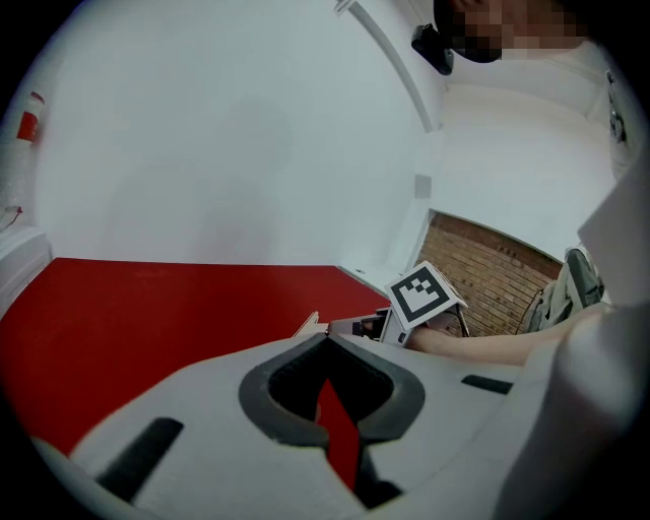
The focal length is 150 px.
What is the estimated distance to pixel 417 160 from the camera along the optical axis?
1141 mm

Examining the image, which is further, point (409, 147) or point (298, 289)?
point (409, 147)

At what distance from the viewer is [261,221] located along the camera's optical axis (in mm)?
511

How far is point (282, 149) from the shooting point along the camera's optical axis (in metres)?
0.45

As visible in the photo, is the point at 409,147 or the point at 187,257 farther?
the point at 409,147

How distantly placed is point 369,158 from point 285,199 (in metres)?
0.55

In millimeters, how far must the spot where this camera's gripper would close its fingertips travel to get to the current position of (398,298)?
99

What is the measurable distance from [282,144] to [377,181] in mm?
633

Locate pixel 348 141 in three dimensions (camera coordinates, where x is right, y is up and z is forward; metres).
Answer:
(0.109, 0.552, 0.606)

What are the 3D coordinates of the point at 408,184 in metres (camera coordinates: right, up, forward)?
(0.730, 0.665, 1.169)

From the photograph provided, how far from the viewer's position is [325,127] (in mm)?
505

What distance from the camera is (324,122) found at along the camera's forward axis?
49.2 cm

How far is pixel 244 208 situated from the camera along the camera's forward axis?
45.3 centimetres

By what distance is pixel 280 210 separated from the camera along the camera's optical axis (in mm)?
545

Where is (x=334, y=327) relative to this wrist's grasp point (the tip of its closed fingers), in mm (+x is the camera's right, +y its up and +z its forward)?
(8, -62, 138)

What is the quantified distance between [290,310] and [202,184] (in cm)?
43.4

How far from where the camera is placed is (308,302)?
45.1cm

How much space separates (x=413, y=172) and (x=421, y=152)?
0.798ft

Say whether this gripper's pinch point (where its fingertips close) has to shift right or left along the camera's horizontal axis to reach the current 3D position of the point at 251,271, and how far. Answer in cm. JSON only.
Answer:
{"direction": "left", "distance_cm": 26.4}

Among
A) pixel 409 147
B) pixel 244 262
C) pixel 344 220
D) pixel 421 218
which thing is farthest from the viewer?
pixel 421 218

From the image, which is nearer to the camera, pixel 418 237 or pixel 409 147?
pixel 409 147

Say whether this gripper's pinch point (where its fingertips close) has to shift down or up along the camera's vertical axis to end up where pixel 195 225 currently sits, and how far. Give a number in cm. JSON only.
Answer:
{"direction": "up", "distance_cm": 15.5}

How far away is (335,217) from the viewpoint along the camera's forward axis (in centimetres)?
74.9

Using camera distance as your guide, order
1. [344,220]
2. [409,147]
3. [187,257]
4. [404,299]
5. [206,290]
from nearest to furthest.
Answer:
[404,299], [206,290], [187,257], [344,220], [409,147]

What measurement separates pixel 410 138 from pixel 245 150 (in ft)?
4.11

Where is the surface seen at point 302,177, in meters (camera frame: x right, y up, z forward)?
(-0.090, 0.319, 0.544)

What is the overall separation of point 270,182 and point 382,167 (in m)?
0.73
